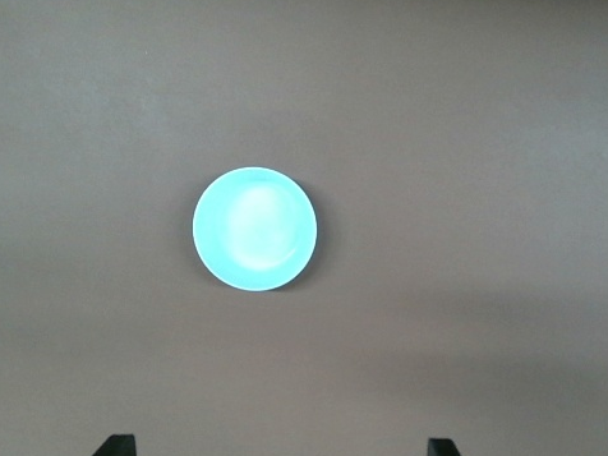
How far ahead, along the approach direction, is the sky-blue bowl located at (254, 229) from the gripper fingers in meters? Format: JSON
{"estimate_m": 0.360}

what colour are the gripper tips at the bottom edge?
they're black.

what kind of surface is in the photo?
it's a plain, smooth grey-brown surface.

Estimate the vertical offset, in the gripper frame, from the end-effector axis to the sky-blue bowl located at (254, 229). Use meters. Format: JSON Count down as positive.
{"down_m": -0.060}

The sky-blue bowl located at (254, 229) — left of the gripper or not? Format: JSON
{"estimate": true}

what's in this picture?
a round, light turquoise bowl sits on a plain grey-brown surface, with two dark gripper tips poking in at the bottom edge.

